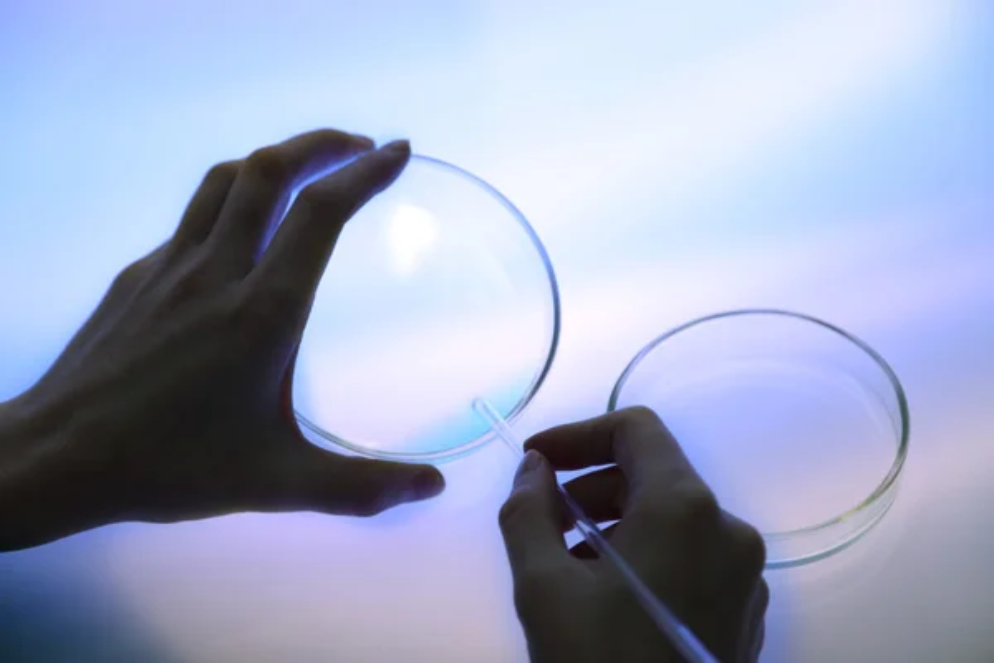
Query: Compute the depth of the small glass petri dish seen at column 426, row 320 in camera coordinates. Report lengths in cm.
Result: ~48.9 centimeters
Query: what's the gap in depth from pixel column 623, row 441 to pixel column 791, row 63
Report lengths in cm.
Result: ~13.9 centimeters
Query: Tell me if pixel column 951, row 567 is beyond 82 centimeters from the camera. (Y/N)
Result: N
